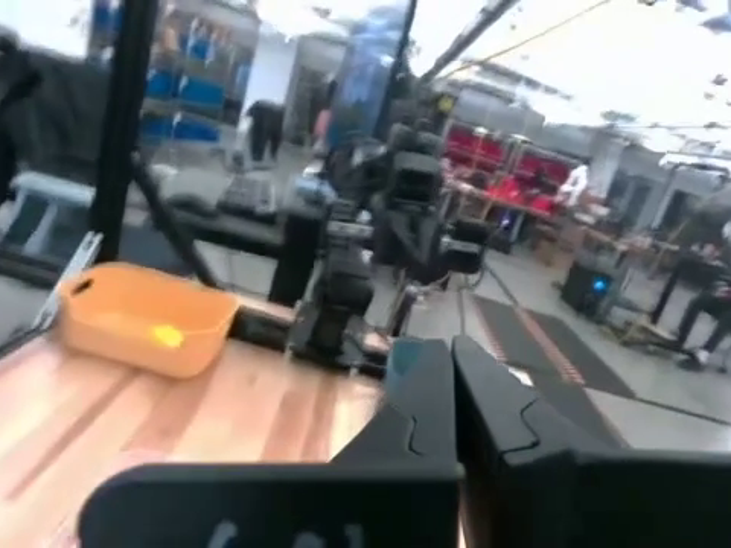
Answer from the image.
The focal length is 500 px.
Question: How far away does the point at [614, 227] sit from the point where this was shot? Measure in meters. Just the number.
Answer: 4.32

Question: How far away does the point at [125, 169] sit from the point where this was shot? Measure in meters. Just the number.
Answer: 0.71

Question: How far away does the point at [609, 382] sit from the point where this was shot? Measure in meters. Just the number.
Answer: 3.29

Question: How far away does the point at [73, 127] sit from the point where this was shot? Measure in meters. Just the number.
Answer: 1.69

